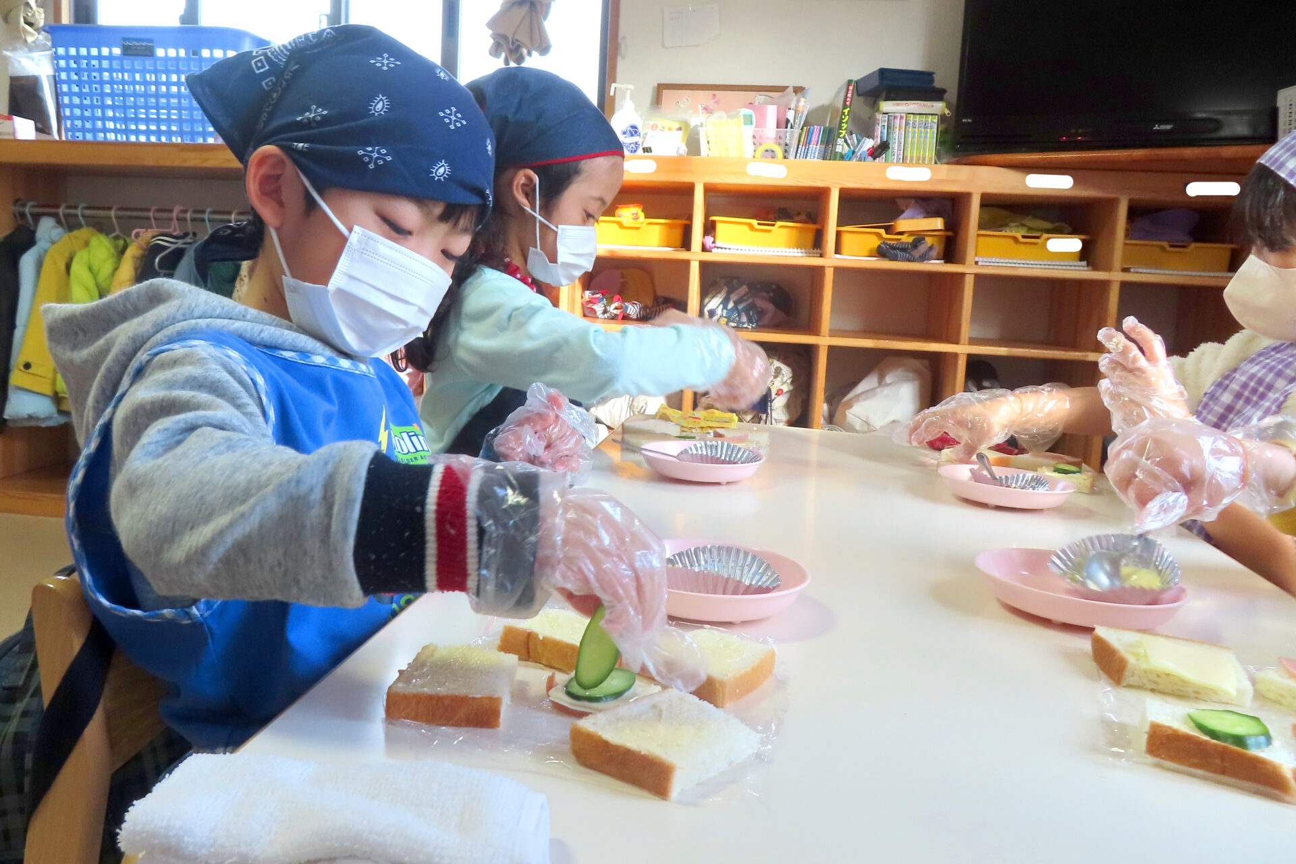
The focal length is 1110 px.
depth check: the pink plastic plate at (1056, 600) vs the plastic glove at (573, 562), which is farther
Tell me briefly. The more distant is the pink plastic plate.
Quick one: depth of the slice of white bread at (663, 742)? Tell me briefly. Approximately 56.6 centimeters.
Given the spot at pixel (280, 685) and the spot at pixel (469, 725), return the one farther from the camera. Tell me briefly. the spot at pixel (280, 685)
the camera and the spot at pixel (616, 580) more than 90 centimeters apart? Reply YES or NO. NO
